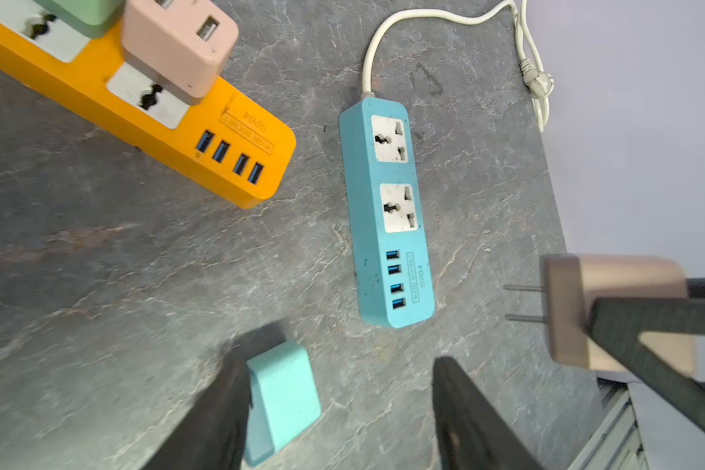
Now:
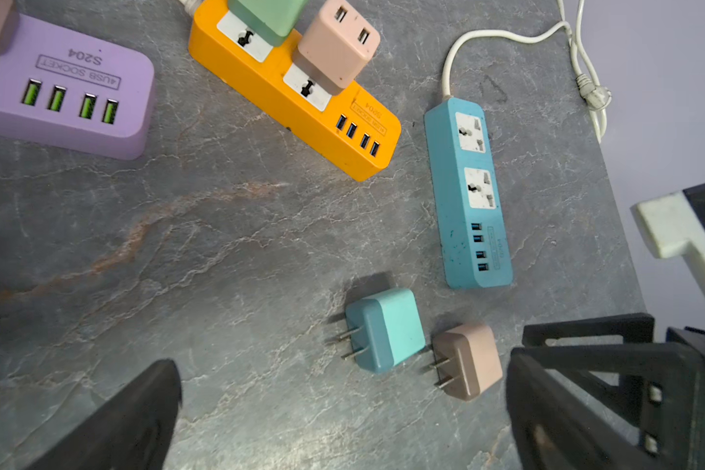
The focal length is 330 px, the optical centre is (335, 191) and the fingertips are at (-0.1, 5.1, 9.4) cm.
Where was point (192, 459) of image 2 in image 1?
out of view
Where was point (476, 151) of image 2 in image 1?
[395, 162]
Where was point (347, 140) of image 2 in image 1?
[212, 166]
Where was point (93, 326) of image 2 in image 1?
out of view
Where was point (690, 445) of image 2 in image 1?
out of view
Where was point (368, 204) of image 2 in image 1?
[258, 236]
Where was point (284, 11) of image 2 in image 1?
out of view
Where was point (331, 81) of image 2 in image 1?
[180, 89]
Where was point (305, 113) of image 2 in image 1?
[145, 133]
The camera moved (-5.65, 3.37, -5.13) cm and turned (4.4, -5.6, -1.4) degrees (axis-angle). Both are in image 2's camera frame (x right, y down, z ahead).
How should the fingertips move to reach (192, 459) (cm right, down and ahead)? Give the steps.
Match in image 1: out of view, so can't triangulate
Depth by eye ≈ 17.5 cm
Right of the camera ≈ -7.6 cm
Down from the camera ≈ 13.4 cm
Offset = (right, down, depth) - fingertips = (-7.6, 13.4, 17.5) - (-0.1, 5.1, 9.4) = (-7.5, 8.3, 8.1) cm
Between the fingers? no
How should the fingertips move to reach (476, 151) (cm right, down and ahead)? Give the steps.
Match in image 1: (395, 162)
Lens distortion: small
Without the rotation = (395, 162) rotated by (-4.4, 5.6, 1.4) degrees = (429, 189)
Disparity in x = 429 - 476 = -47 px
Pixels from centre = 429 - 335 = 94 px
Depth = (focal length * move right - pixels from centre * move ahead) / disparity = (330 * (-5.65) - 94 * (-5.13)) / (-47) = (-1864.5 - (-482.22)) / (-47) = -1382.28 / (-47) = 29.4 cm
Right of the camera ≈ 12.5 cm
Down from the camera ≈ -3.3 cm
Offset = (right, down, depth) - fingertips = (12.5, -3.3, 29.4) - (-0.1, 5.1, 9.4) = (12.6, -8.4, 20.0) cm
Between the fingers? no
